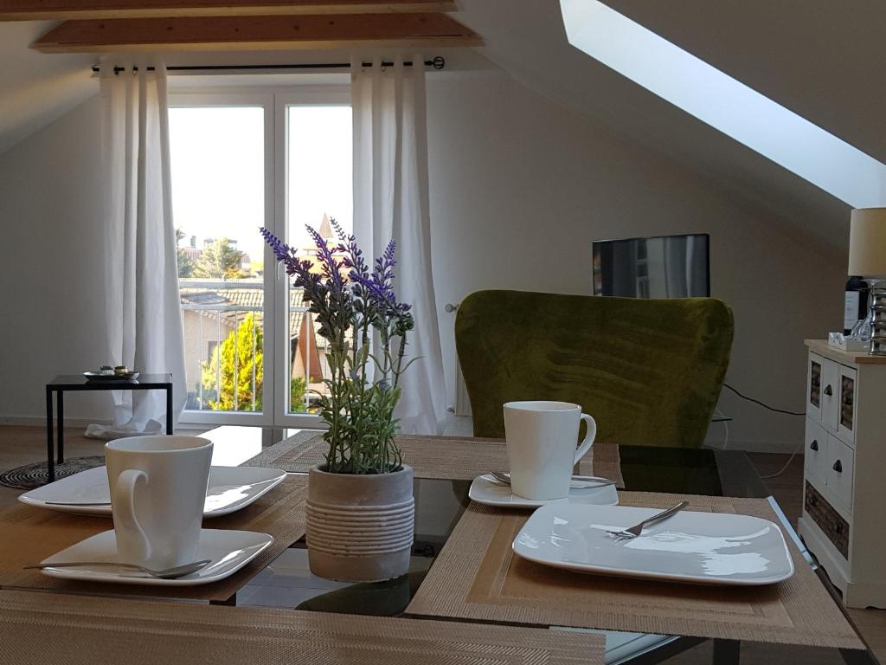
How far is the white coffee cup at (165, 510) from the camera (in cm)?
79.4
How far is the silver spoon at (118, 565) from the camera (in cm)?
79.4
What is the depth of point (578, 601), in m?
0.77
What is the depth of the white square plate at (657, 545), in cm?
90.6
